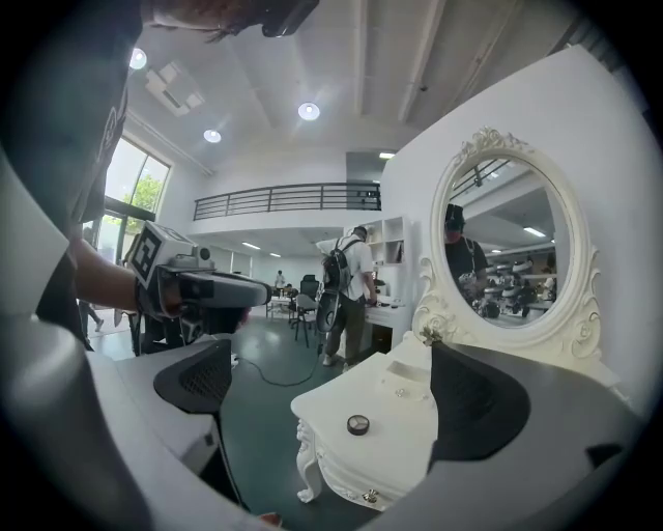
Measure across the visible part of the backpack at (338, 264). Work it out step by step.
Actual size ≈ 25.3 cm
Edge pixels: (323, 261), (348, 266)
Apparent size = √((348 - 323)² + (266 - 261)²) = 25 px
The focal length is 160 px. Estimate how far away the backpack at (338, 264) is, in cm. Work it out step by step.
Distance = focal length · actual size / apparent size = 160 · 25.3 / 25 = 161.9 cm
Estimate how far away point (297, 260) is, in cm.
552.3
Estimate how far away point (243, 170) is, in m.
4.067
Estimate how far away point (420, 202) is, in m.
1.898
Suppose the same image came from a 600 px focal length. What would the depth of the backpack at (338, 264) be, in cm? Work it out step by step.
Distance = focal length · actual size / apparent size = 600 · 25.3 / 25 = 607.2 cm
